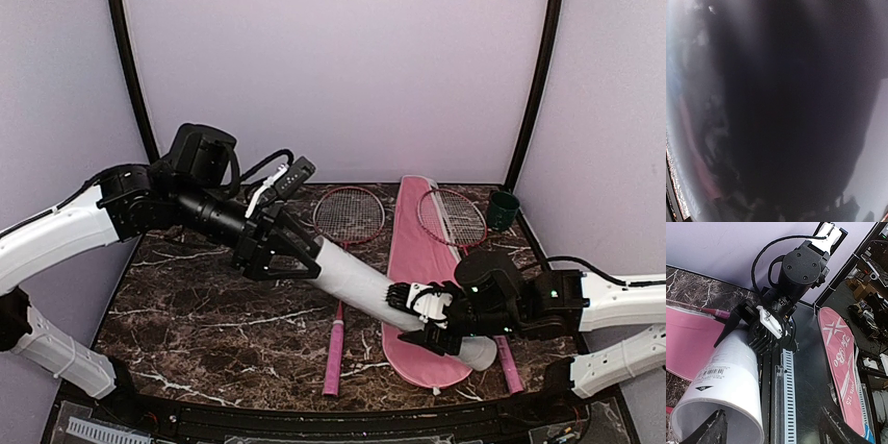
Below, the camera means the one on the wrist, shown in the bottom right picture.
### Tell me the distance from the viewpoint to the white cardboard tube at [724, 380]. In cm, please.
10.6 cm

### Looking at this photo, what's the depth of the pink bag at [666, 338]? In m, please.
0.378 m

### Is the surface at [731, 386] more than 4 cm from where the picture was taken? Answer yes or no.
Yes

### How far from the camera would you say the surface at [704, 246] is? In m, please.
0.573 m

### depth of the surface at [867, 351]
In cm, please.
79.2 cm

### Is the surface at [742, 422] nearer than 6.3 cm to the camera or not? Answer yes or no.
No

